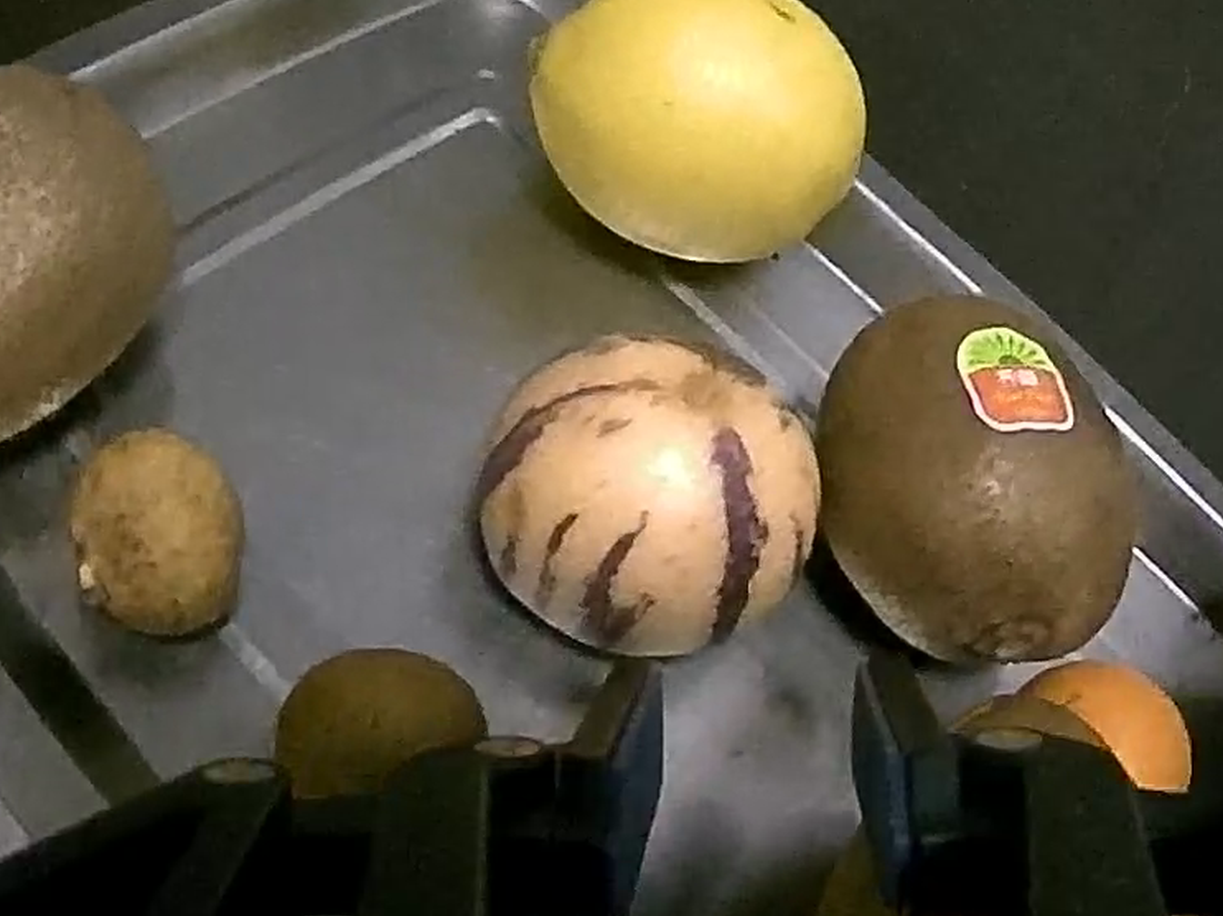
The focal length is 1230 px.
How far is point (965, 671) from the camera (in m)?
0.219
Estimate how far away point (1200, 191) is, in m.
0.342
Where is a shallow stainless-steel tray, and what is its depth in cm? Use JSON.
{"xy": [388, 256], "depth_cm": 22.2}
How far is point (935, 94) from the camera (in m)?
0.315
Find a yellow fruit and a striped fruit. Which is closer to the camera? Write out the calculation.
Yellow fruit: pixel (699, 114), depth ≈ 20.8 cm
Striped fruit: pixel (645, 493), depth ≈ 16.7 cm
Comparison: 16.7 < 20.8
Answer: striped fruit
